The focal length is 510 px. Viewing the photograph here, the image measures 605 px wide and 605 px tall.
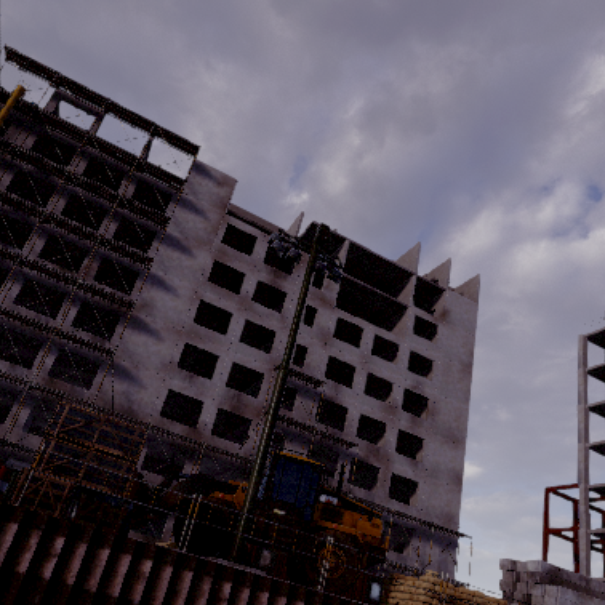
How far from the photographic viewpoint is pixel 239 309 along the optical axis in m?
42.4

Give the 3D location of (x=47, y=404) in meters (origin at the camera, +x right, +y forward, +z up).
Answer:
(-17.14, 32.84, -6.84)

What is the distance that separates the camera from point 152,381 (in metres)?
36.6

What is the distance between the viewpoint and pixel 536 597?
17233mm

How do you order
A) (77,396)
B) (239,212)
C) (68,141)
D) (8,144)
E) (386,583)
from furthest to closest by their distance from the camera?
(239,212), (68,141), (8,144), (77,396), (386,583)

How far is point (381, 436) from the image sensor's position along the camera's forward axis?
45102 millimetres

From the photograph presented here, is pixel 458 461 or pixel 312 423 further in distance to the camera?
pixel 458 461

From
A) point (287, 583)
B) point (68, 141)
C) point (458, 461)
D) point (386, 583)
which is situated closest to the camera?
point (287, 583)

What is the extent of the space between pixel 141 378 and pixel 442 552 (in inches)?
1127

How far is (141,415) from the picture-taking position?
35.2 meters

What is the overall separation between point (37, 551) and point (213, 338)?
30.2 m

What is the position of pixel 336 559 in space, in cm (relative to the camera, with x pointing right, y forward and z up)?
(107, 1520, -805)

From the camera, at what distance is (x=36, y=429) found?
42240mm

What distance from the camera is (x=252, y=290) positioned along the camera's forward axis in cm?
4369

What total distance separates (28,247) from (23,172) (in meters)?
6.38

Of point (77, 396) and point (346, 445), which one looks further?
point (346, 445)

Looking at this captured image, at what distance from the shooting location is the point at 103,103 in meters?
43.6

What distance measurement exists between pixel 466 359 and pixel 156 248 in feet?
103

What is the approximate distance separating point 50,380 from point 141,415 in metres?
6.52

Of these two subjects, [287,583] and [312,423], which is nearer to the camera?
[287,583]

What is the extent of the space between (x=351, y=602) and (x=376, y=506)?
28.7m

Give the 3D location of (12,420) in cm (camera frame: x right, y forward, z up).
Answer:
(-1790, 2991, -725)

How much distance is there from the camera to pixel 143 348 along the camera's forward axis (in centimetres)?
3734
